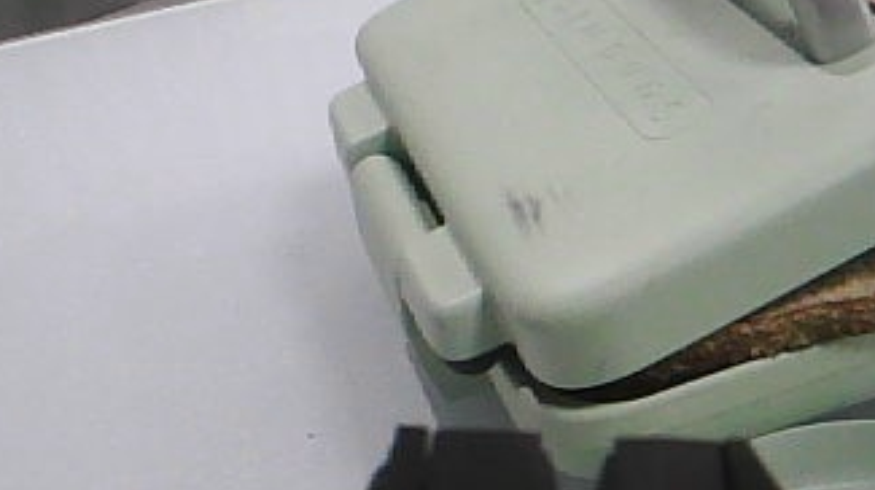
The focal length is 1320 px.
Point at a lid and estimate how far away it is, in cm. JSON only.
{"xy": [628, 154], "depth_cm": 43.1}
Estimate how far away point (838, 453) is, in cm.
43.5
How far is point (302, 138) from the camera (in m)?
0.701
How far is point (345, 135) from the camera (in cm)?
52.7
